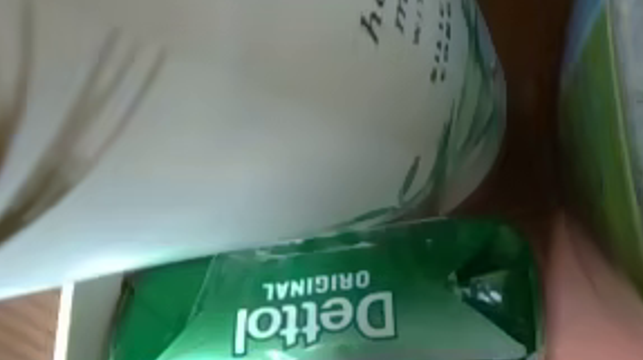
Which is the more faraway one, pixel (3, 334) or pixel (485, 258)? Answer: My answer is pixel (3, 334).
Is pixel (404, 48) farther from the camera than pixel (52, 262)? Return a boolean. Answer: True
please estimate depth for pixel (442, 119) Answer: Around 105 mm.
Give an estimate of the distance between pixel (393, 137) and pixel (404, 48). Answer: I'd say 11 mm.
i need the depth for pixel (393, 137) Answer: 91 mm or so.
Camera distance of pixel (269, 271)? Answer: That's 97 mm.
